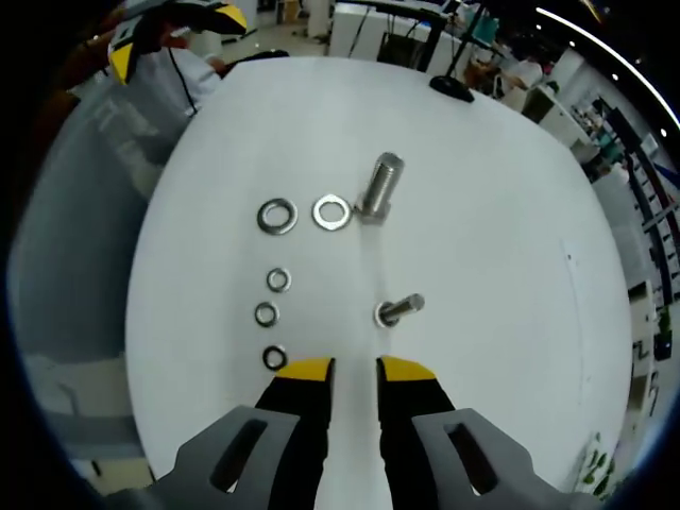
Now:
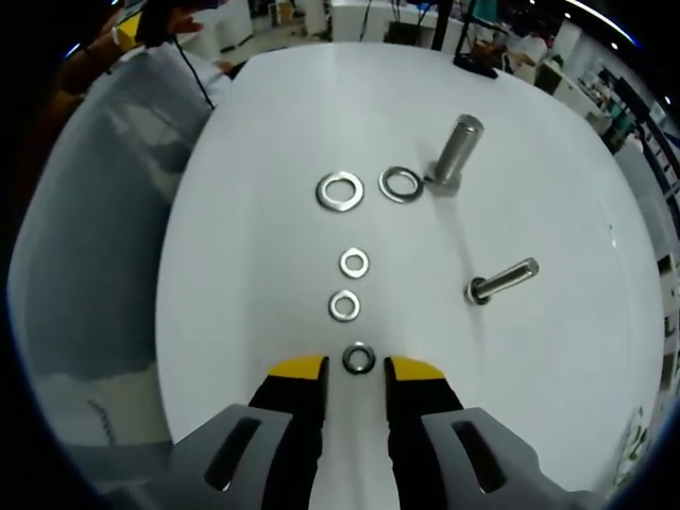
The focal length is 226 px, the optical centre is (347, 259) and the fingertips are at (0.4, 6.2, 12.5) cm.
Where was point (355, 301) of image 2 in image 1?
[276, 310]
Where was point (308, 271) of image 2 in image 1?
[243, 282]
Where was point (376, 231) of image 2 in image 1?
[303, 254]
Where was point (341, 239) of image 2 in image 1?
[272, 259]
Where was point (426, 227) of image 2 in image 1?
[348, 254]
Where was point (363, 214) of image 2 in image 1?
[294, 238]
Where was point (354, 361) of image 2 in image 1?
[270, 359]
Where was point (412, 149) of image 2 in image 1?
[353, 178]
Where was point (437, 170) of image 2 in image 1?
[364, 202]
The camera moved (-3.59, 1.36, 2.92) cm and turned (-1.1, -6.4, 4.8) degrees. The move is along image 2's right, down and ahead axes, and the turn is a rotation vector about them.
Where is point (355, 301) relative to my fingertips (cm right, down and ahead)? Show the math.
Same point in image 1: (276, 310)
Lens distortion: too large to triangulate
Estimated depth ≈ 13.2 cm
Right of the camera = (x − centre x) × depth / focal length = (355 − 347) × 13.2 / 226 = 0.5 cm
Down from the camera = (y − centre y) × depth / focal length = (301 − 259) × 13.2 / 226 = 2.5 cm
Offset = (right, down, depth) − fingertips = (0.5, 2.5, 13.2) − (0.4, 6.2, 12.5) = (0.1, -3.7, 0.7) cm
Between the fingers? no
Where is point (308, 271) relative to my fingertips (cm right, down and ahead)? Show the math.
Same point in image 1: (243, 282)
Lens distortion: too large to triangulate
Estimated depth ≈ 14.0 cm
Right of the camera = (x − centre x) × depth / focal length = (308 − 347) × 14.0 / 226 = -2.4 cm
Down from the camera = (y − centre y) × depth / focal length = (271 − 259) × 14.0 / 226 = 0.7 cm
Offset = (right, down, depth) − fingertips = (-2.4, 0.7, 14.0) − (0.4, 6.2, 12.5) = (-2.8, -5.5, 1.5) cm
Between the fingers? no
